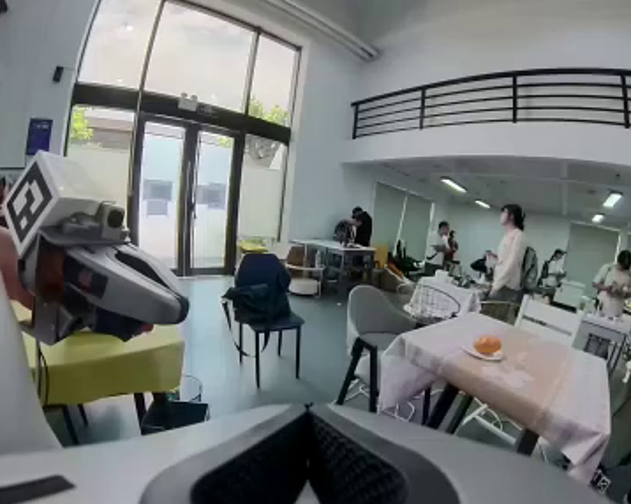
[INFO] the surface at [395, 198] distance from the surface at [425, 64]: 346 cm
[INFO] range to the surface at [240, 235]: 468 cm
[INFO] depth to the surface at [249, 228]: 477 cm
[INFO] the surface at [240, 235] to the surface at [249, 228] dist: 21 cm
